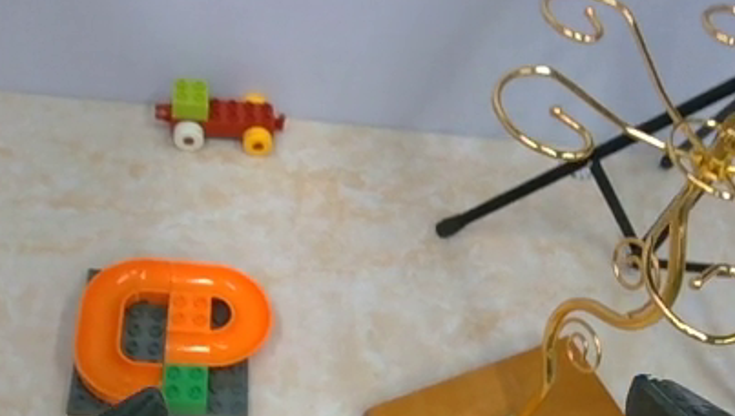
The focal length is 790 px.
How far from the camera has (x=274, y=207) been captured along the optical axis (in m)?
0.74

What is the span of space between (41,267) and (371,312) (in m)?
0.27

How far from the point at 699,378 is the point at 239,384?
1.441ft

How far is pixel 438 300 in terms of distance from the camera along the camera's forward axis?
714mm

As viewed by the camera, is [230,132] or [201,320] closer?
[201,320]

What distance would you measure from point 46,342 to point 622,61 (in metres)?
0.62

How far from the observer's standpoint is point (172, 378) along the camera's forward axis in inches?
22.48

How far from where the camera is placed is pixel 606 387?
68.9 centimetres

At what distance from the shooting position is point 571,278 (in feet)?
2.53

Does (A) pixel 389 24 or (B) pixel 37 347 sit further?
(A) pixel 389 24

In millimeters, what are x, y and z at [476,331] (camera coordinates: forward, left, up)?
(699, -99, -111)

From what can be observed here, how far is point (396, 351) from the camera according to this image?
665 mm

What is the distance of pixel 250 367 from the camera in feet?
2.04

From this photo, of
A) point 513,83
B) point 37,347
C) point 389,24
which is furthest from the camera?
point 513,83

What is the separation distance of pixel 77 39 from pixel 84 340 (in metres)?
0.29

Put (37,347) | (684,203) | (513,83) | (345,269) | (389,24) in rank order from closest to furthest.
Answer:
(684,203) → (37,347) → (345,269) → (389,24) → (513,83)

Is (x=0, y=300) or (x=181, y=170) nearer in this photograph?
(x=0, y=300)

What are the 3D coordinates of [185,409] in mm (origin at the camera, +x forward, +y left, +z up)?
(565, 132, -146)

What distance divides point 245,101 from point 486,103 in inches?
9.96

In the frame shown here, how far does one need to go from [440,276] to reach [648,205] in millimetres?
296

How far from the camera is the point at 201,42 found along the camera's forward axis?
752 millimetres

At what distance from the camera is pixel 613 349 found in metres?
0.72

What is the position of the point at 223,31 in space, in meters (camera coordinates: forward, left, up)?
(0.749, 0.130, 0.158)
